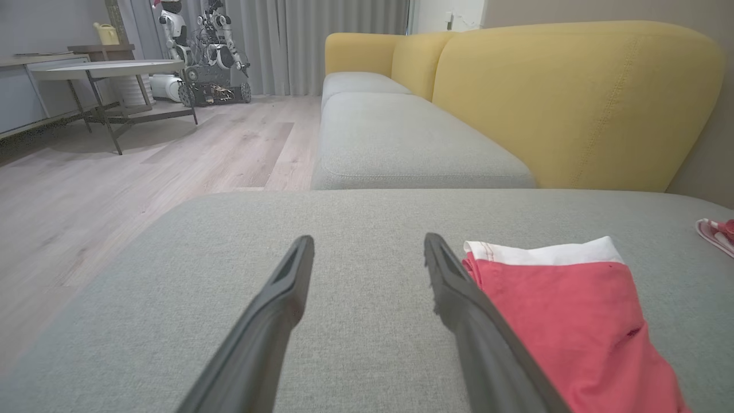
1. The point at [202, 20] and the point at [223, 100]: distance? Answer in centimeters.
79 cm.
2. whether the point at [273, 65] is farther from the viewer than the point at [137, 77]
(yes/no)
Yes.
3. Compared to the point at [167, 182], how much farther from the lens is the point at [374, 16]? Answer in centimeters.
188 cm.
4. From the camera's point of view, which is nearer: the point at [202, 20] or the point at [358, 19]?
The point at [202, 20].
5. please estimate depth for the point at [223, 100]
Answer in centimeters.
287 cm.
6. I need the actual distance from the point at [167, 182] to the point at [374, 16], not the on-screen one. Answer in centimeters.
306 cm.
